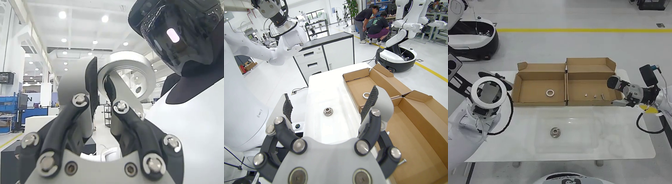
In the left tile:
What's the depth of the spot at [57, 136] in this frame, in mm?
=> About 72 millimeters from the camera.
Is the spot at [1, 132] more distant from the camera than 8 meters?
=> nope
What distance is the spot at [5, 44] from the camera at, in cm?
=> Around 491 centimeters.
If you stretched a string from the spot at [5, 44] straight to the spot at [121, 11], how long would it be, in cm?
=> About 479 centimeters apart.
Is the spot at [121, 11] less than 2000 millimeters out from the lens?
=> nope
